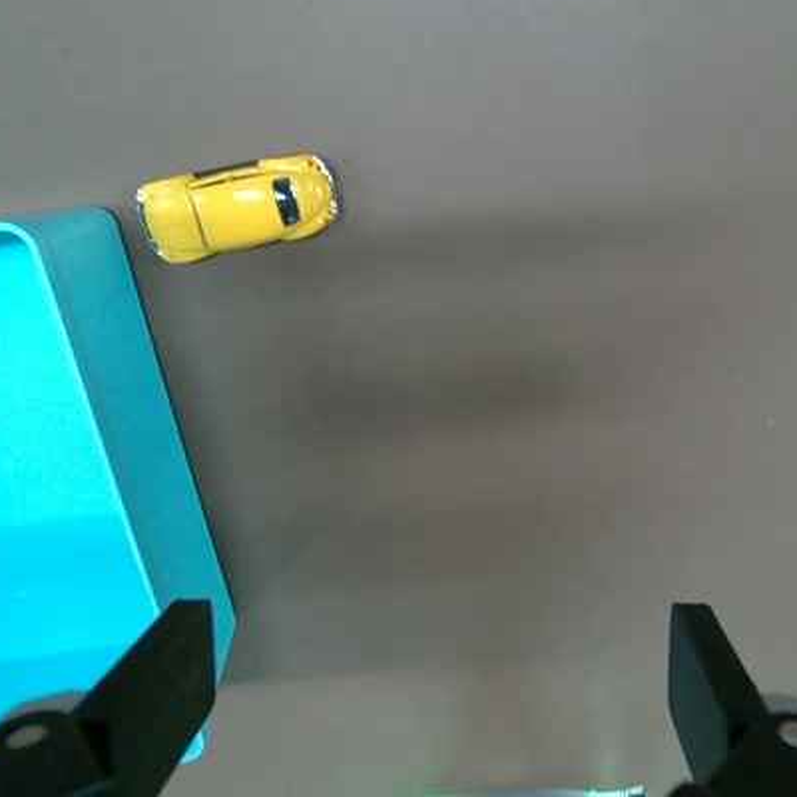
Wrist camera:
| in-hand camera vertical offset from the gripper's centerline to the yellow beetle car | up by 10.1 cm |
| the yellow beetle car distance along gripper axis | 26.0 cm |
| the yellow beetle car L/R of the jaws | left |
